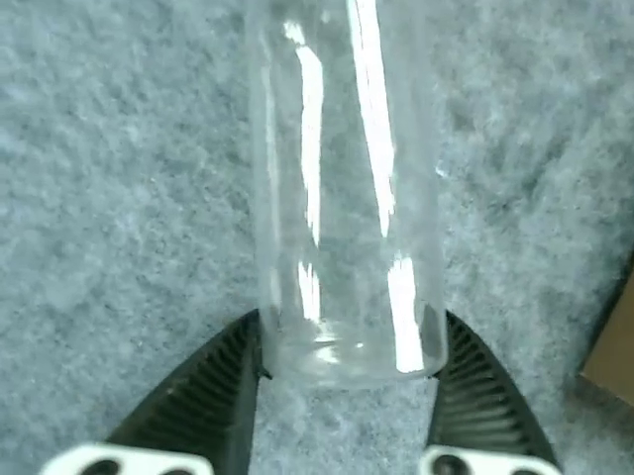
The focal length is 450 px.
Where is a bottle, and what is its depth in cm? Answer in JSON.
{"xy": [344, 134], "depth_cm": 11.8}
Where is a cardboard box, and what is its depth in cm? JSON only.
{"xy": [608, 368], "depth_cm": 13.8}
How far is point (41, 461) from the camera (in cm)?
12.0
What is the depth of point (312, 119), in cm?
11.6
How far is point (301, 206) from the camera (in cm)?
11.9
